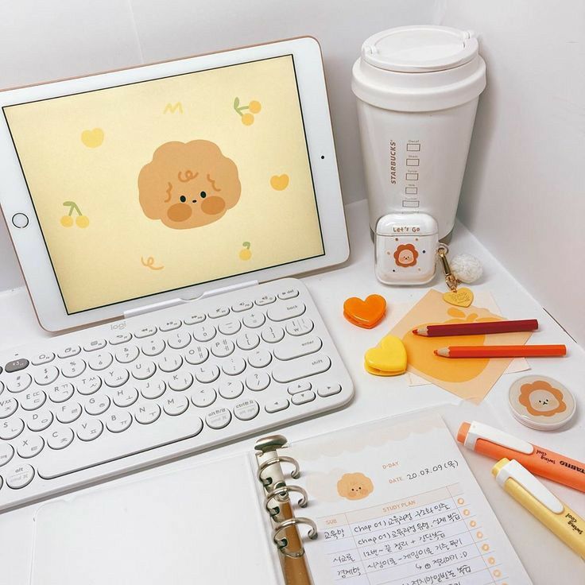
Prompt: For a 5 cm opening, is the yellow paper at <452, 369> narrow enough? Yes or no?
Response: No.

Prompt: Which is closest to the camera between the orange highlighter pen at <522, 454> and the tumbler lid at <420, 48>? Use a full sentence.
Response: Of the orange highlighter pen at <522, 454> and the tumbler lid at <420, 48>, the shallower in depth is the orange highlighter pen.

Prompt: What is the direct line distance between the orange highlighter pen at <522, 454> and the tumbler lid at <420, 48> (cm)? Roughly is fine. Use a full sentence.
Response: The actual distance between the orange highlighter pen at <522, 454> and the tumbler lid at <420, 48> is close to 29 cm.

